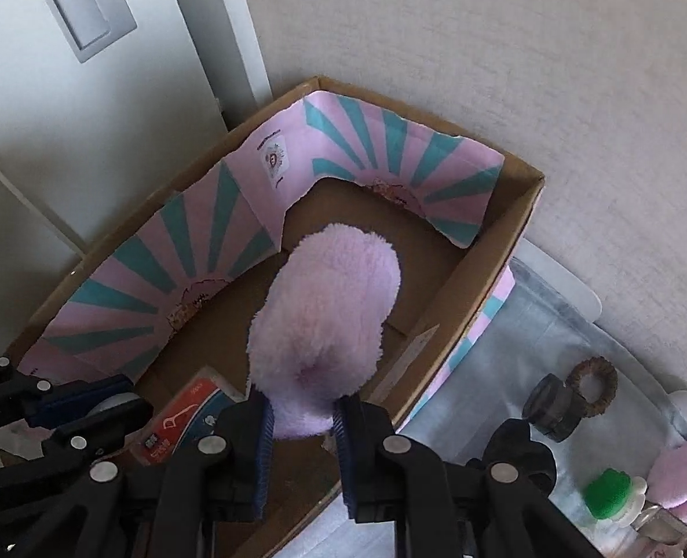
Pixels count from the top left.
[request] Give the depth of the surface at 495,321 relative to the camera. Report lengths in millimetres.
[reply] Approximately 228 mm.
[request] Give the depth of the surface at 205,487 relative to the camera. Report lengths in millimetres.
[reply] Approximately 59 mm.
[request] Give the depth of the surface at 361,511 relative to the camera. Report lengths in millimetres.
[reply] Approximately 63 mm.
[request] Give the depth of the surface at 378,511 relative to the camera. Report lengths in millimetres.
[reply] Approximately 64 mm.
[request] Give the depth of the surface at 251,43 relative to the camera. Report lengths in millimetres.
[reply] Approximately 232 mm.
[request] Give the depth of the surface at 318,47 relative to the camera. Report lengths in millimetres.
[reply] Approximately 218 mm.
